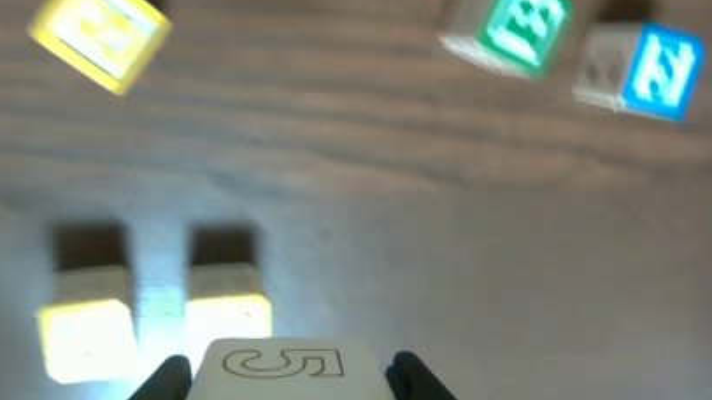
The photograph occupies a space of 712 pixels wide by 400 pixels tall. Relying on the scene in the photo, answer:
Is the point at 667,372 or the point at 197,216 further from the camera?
the point at 667,372

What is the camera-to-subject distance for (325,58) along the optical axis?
225 millimetres

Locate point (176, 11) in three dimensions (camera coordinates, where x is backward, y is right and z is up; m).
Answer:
(-0.201, -0.066, 0.069)

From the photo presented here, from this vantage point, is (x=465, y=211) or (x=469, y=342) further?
(x=469, y=342)

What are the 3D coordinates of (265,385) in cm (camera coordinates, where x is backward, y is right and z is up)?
(-7.8, -1.3, -2.5)

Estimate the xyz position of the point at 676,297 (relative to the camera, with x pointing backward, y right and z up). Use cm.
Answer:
(-32.4, 16.6, -5.1)

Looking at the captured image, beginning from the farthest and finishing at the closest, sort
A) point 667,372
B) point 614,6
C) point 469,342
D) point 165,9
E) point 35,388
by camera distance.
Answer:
point 667,372, point 469,342, point 614,6, point 35,388, point 165,9

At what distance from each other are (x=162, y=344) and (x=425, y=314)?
0.399 ft

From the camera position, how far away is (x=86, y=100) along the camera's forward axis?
20.0cm

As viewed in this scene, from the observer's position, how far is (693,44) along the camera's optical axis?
24.2 centimetres

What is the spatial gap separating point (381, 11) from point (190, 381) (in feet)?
0.583

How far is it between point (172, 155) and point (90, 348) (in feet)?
0.255

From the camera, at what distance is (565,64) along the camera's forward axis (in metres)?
0.260

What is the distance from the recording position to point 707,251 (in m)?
0.321

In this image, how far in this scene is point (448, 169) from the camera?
0.257m

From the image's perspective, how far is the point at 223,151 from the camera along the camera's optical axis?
0.729 feet

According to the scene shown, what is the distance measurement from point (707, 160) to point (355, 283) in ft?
0.611

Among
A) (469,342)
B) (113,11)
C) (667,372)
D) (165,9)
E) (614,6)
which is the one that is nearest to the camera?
(113,11)

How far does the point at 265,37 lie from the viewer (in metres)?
0.215

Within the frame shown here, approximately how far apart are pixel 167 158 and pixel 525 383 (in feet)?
0.706

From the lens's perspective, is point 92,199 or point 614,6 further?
point 614,6

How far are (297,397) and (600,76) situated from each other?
219 millimetres

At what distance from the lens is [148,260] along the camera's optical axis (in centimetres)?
22.5
